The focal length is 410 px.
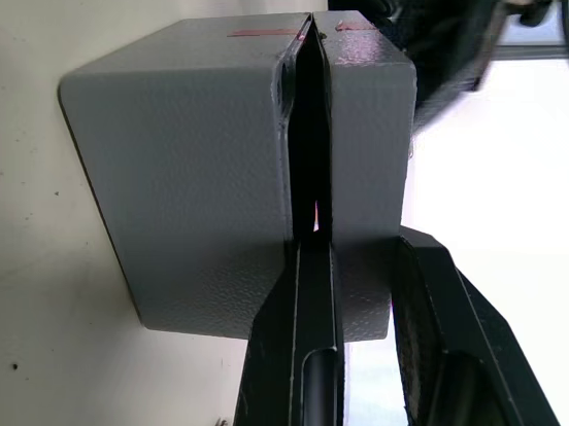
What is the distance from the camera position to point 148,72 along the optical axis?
7.3 cm

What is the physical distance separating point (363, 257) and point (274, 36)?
0.183ft

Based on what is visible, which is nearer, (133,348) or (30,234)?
(30,234)

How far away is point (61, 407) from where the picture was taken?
0.257 ft

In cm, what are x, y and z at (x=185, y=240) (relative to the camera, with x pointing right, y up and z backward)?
(-2.2, -0.6, -9.2)

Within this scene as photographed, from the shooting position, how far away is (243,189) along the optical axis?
83mm

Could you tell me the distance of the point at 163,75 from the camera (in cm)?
7.3

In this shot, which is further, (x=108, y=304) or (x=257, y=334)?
(x=108, y=304)

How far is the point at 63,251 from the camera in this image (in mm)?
78

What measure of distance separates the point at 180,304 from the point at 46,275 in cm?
3.6

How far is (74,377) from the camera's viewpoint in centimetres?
8.2

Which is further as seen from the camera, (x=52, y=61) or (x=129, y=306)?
(x=129, y=306)

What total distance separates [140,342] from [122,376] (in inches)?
0.43

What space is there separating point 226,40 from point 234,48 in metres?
0.011

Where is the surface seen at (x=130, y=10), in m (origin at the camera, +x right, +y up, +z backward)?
(-0.038, 0.050, -0.099)

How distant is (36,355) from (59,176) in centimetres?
3.2

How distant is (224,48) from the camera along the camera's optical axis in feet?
0.282

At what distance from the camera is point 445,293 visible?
68 mm

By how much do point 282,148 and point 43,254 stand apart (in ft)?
0.156

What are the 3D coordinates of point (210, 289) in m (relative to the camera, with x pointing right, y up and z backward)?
(-0.018, -0.019, -0.099)

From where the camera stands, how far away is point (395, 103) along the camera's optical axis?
0.239 feet
